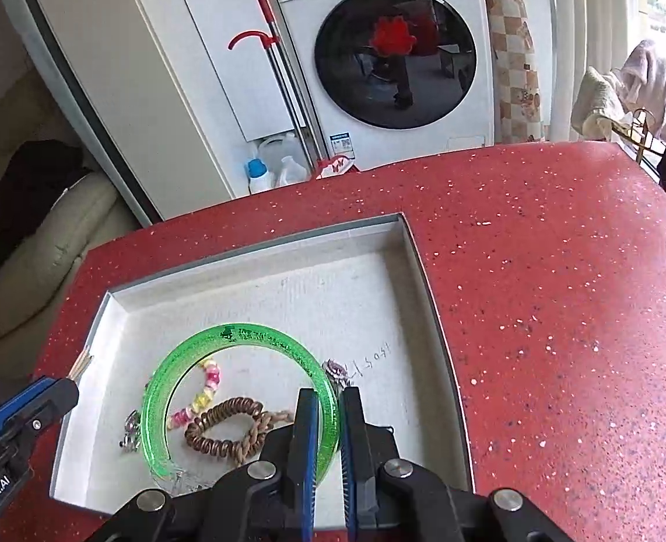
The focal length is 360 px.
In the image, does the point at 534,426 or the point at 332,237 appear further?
the point at 332,237

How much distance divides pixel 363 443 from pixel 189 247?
0.35 metres

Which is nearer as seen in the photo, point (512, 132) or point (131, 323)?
point (131, 323)

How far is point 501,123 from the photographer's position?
1134 mm

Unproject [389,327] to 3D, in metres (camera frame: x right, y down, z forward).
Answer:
(0.039, 0.038, 0.241)

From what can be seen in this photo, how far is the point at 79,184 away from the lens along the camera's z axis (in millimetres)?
894

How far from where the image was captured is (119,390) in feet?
0.86

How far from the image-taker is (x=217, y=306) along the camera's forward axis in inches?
11.76

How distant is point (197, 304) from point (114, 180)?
2.972ft

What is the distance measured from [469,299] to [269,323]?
150 millimetres

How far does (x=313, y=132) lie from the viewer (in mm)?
1131

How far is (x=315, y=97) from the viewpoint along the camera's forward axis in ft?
3.42

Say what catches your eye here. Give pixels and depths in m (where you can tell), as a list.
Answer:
- green glitter bangle (242,332)
- brown spiral hair tie (224,425)
- red speckled table (597,319): 0.204 m
- tray (249,254): 0.292 m

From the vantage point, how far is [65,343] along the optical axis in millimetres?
336

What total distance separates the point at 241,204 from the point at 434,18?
89.8 cm

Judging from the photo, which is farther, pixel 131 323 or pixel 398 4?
pixel 398 4

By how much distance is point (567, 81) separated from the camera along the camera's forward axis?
809 millimetres

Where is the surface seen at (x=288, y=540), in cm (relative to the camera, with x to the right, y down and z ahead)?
(-0.9, 5.5, 5.8)
